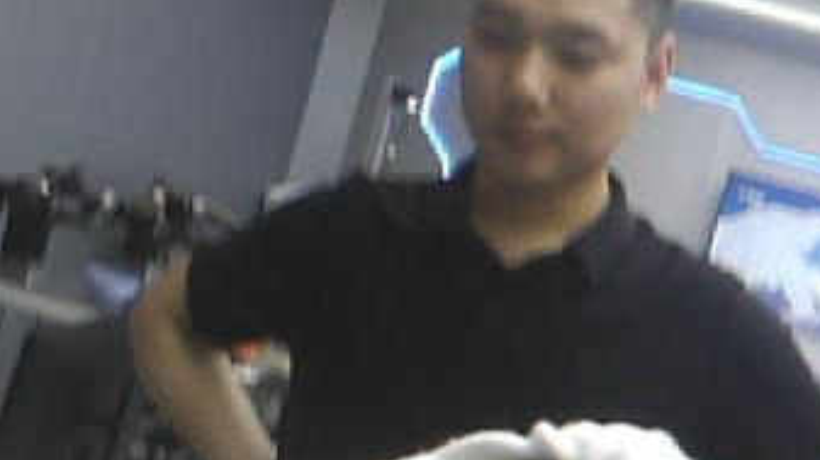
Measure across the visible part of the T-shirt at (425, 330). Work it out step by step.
Physical size ≈ 59.0 cm
Edges: (191, 314), (802, 357)
Size in pixels = √((802 − 191)² + (357 − 314)²) = 613 px
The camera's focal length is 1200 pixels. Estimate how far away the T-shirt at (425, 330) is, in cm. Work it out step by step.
Depth = focal length × physical size ÷ size in pixels = 1200 × 59.0 ÷ 613 = 115.5 cm
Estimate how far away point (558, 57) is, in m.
0.940
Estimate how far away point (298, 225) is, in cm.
115.6
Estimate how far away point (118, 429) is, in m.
2.512
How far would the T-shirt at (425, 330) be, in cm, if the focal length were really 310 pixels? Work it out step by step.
Depth = focal length × physical size ÷ size in pixels = 310 × 59.0 ÷ 613 = 29.8 cm
